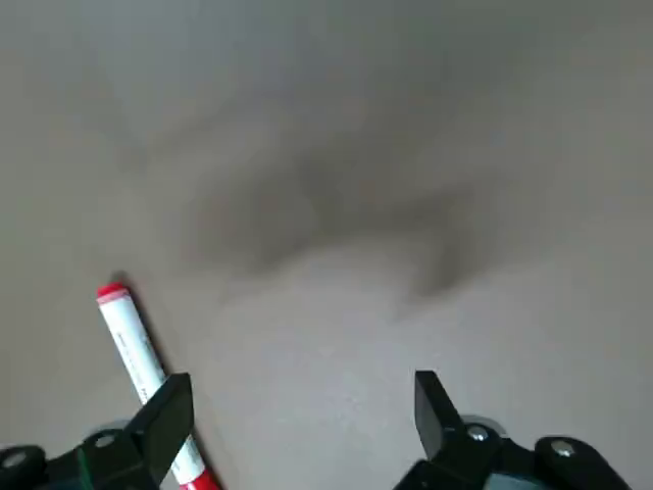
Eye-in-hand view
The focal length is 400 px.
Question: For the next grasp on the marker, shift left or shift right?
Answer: Left, as far as I can tell.

